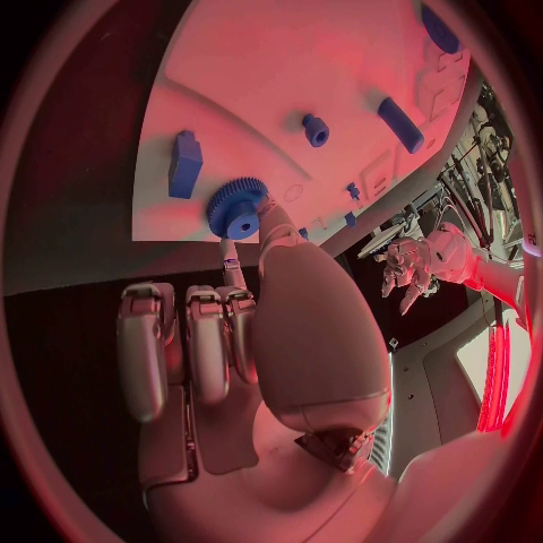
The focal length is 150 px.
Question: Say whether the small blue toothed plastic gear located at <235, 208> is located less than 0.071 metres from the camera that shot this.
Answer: no

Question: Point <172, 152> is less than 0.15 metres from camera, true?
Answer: yes

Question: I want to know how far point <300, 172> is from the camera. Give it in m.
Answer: ~0.133 metres

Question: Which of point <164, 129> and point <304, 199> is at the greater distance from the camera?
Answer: point <304, 199>

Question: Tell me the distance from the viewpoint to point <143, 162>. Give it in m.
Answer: ~0.063 metres

